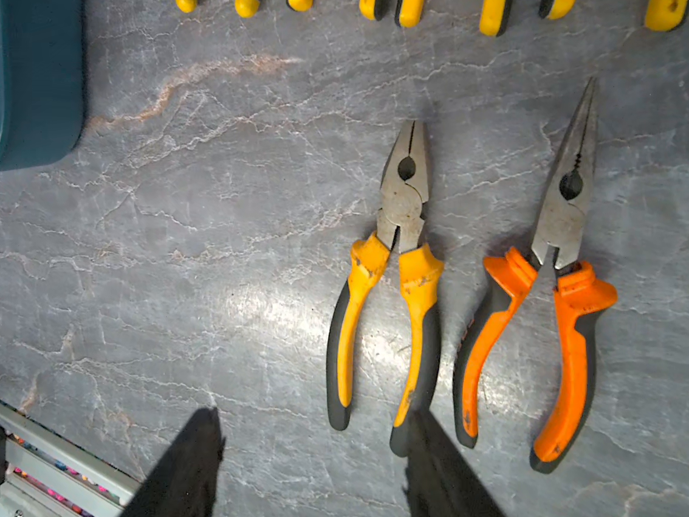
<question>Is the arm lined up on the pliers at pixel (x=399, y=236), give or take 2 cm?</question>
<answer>No.</answer>
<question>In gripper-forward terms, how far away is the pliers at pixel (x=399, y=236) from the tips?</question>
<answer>About 11.3 cm.</answer>
